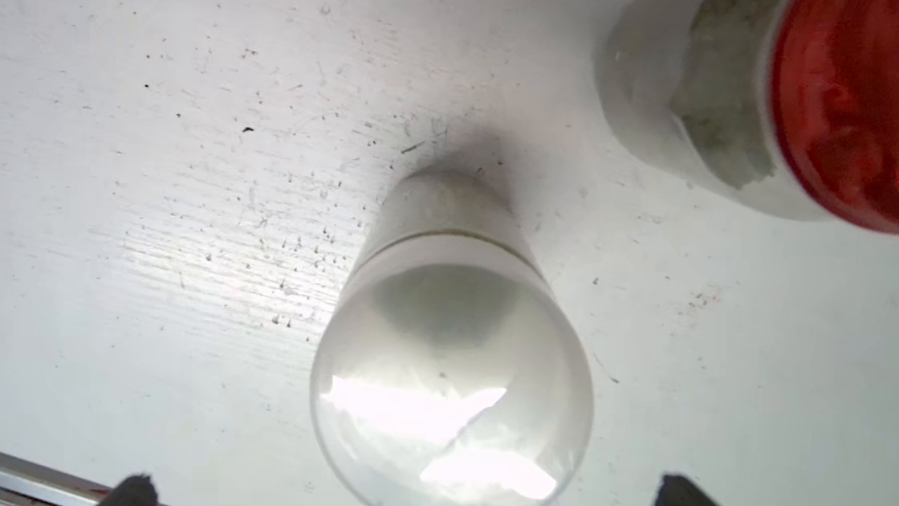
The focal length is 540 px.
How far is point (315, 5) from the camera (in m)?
0.23
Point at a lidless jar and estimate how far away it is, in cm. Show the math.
Pixel: (449, 387)
Endpoints: (314, 428), (556, 301)
Apparent size = √((556 - 314)² + (428 - 301)²) = 273 px
Physical size ≈ 6.3 cm
Distance from the camera = focal length · physical size / apparent size = 540 · 6.3 / 273 = 12.5 cm
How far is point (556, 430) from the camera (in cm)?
11.9
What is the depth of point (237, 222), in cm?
25.5
